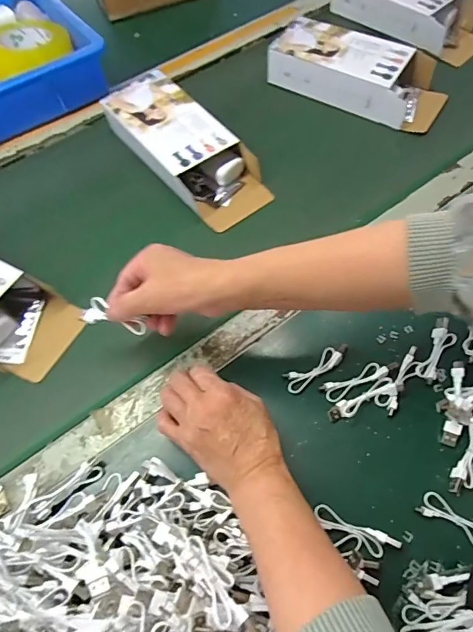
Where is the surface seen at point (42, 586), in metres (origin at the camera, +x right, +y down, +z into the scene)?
(-0.146, 0.205, 0.320)

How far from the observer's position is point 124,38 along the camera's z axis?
81.8 centimetres

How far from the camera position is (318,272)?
32.8cm

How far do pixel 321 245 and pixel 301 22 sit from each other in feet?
1.639

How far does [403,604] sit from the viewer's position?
325 mm

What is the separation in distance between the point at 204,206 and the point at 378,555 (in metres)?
0.430

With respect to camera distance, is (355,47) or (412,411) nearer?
(412,411)

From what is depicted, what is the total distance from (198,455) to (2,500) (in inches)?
7.37

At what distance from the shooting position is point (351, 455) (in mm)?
388

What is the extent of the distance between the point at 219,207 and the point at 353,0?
45.3cm

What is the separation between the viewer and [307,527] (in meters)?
0.293

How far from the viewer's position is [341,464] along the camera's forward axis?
0.384 m

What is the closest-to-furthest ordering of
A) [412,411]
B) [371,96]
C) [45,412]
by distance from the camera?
1. [412,411]
2. [45,412]
3. [371,96]

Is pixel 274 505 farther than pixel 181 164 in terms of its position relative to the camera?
No

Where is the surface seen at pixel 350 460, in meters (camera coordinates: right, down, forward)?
(0.107, 0.136, 0.385)

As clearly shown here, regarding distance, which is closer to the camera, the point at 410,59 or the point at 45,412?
the point at 45,412

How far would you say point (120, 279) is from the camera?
40.0cm

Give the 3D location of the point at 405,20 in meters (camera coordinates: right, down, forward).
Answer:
(0.266, -0.461, 0.671)

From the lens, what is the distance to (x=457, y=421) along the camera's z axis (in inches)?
15.05

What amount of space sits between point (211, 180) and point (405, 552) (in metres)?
0.482

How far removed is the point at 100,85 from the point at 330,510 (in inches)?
25.41

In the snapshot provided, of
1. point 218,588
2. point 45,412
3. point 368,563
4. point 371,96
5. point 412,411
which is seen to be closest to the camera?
point 218,588

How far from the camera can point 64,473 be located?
406mm
